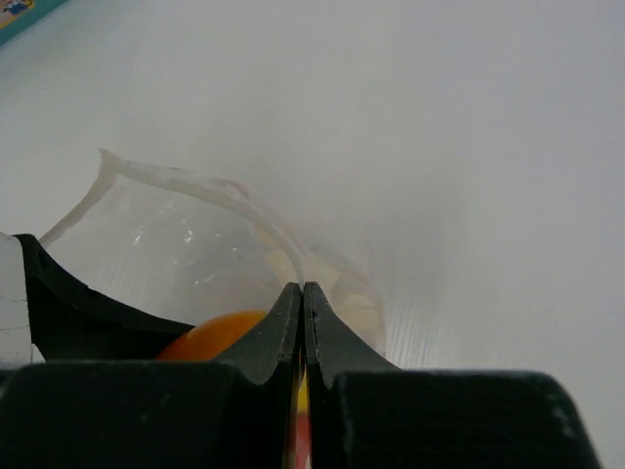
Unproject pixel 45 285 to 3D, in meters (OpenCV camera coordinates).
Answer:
(-0.098, 0.018, 0.138)

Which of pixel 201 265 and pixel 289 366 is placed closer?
pixel 289 366

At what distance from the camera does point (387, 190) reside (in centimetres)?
34.2

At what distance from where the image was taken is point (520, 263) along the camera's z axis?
329 mm

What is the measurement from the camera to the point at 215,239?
0.332m

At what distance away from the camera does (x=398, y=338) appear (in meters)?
0.318

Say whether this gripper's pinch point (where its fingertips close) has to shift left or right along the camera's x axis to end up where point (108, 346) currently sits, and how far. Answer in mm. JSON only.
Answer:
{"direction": "left", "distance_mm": 95}

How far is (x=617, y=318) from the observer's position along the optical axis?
32.0cm

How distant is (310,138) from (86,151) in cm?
20.8

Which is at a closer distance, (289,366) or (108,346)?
(289,366)

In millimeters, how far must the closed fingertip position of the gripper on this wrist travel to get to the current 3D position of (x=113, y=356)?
113

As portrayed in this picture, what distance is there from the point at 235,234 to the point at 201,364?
0.304m

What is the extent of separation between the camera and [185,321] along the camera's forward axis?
32.1cm

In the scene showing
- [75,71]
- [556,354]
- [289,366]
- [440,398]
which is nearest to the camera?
[440,398]

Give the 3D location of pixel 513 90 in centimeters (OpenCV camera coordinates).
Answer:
(19.1, -14.0, 36.1)

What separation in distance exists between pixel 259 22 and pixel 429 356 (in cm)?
35.0

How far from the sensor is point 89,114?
0.359 m

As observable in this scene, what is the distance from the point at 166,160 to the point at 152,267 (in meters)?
0.098

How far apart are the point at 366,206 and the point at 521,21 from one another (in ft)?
0.818

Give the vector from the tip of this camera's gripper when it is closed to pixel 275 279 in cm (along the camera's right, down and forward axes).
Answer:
(-2.7, 1.5, 17.6)

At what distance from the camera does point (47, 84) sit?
0.366 meters

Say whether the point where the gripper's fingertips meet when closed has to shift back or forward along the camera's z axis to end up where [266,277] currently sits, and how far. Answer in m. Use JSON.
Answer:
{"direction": "forward", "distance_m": 0.177}

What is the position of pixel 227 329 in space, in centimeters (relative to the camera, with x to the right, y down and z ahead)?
(-4.4, 4.7, 19.5)

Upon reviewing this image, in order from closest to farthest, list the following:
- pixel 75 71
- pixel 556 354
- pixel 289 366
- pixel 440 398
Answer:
pixel 440 398 < pixel 289 366 < pixel 556 354 < pixel 75 71

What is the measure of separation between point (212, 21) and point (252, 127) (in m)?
0.123

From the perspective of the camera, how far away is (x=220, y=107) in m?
0.359
